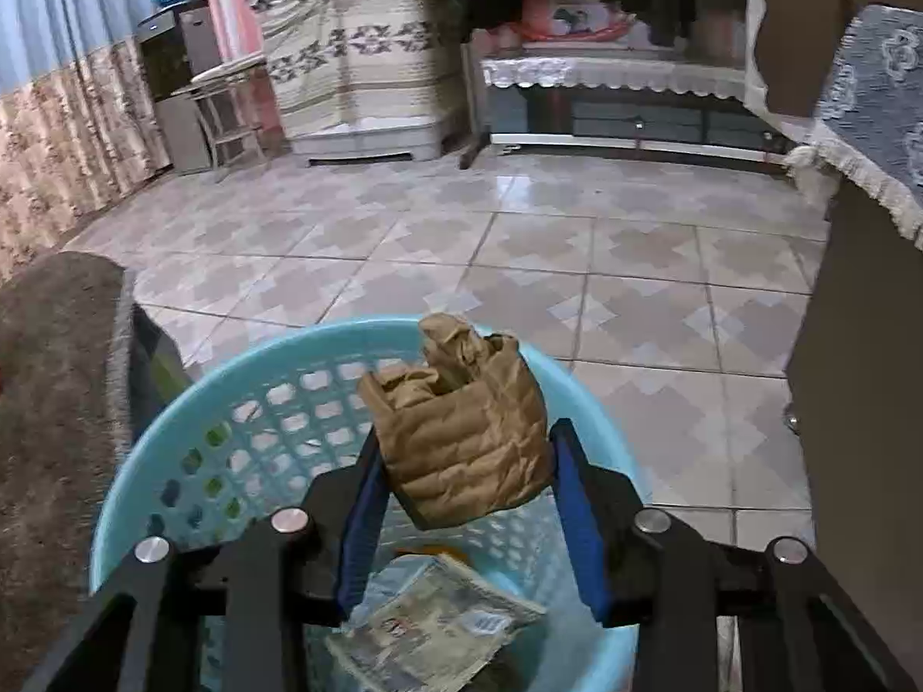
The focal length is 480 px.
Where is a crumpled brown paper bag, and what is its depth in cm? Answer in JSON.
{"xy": [459, 425], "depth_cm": 10.9}
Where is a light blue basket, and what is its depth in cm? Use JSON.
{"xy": [173, 456], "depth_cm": 21.5}
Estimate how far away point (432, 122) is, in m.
1.839
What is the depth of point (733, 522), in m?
0.602
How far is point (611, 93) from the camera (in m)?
1.617
